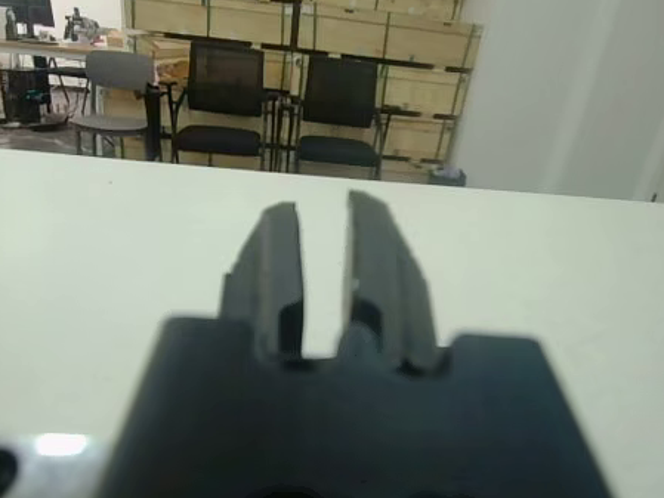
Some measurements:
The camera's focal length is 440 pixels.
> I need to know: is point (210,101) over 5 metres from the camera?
nope
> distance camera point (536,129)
2.41 metres
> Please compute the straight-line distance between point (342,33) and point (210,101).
0.84 metres
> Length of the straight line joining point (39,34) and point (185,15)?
1.09 metres
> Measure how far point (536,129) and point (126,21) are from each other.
2.38 metres
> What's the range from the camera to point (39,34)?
2.73 metres
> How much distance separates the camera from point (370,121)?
2.45 metres
